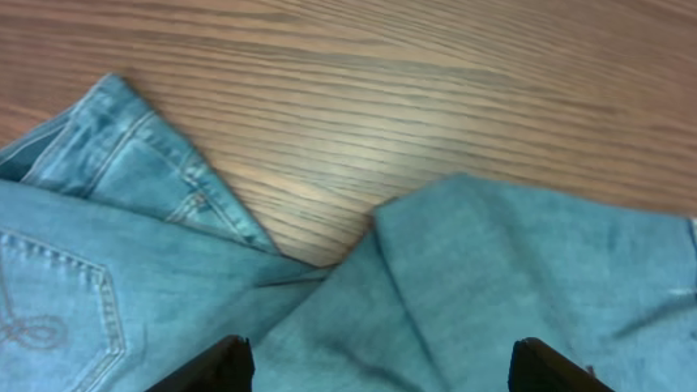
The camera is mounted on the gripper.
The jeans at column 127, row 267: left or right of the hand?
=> Left
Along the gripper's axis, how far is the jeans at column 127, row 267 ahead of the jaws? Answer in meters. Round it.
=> 0.18 m
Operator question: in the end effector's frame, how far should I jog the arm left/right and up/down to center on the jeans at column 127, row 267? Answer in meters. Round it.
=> 0.18 m left, 0.09 m down
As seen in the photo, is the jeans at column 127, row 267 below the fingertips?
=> No
